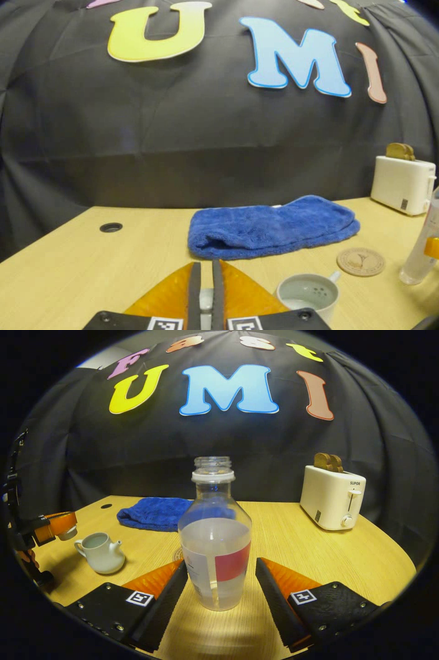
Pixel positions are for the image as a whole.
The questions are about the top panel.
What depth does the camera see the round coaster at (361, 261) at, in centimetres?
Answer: 22.7
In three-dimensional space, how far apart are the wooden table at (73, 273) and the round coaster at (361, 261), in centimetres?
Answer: 47.0
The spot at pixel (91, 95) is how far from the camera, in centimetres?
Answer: 47.4
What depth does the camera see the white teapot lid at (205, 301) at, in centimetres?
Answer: 8.3
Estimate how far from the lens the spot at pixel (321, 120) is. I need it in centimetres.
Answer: 55.0
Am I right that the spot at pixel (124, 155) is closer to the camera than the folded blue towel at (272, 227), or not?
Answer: No.
